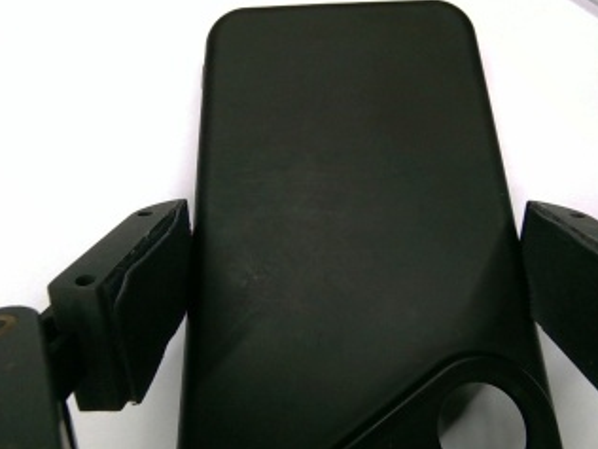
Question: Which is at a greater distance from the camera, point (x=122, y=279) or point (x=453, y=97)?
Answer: Comparing how far point (x=122, y=279) and point (x=453, y=97) are from the camera, the farther is point (x=453, y=97).

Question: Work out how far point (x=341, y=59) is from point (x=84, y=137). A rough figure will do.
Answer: Measured in 3D, the distance from point (x=341, y=59) to point (x=84, y=137) is 84 millimeters.

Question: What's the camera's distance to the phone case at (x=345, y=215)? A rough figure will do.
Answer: The phone case at (x=345, y=215) is at a depth of 89 millimeters.

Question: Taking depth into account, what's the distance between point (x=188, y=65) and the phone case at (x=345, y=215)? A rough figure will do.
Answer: The actual distance between point (x=188, y=65) and the phone case at (x=345, y=215) is close to 84 millimeters.

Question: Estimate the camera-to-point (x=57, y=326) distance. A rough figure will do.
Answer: The camera sees point (x=57, y=326) at a depth of 64 millimeters.

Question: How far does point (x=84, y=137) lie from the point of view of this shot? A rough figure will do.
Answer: The z-distance from the camera to point (x=84, y=137) is 132 millimeters.

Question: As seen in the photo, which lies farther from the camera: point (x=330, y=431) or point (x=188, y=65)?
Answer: For point (x=330, y=431) versus point (x=188, y=65), the deeper object is point (x=188, y=65).

